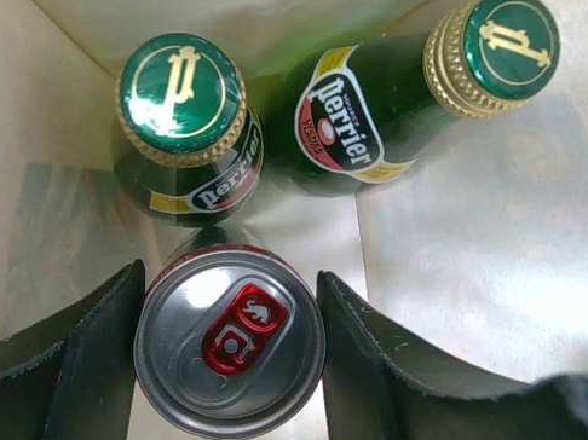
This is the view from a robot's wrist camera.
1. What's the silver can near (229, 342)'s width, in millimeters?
51mm
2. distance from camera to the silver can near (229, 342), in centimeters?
12.3cm
